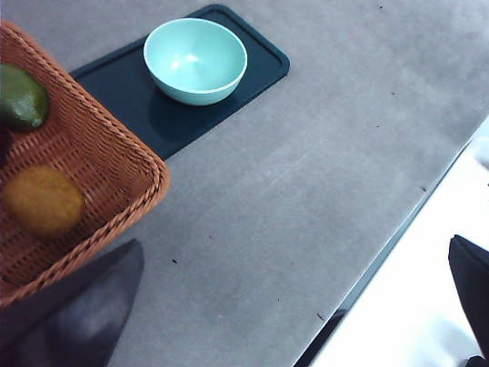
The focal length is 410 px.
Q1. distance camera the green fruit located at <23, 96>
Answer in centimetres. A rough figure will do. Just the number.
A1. 41

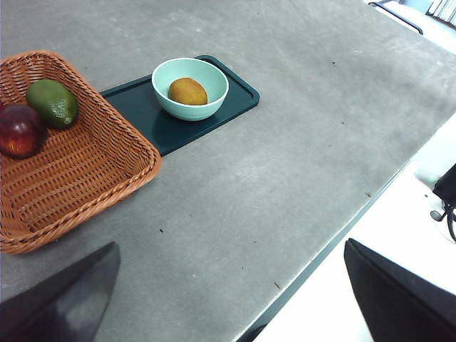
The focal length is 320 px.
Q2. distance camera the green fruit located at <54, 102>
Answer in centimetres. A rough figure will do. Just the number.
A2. 43

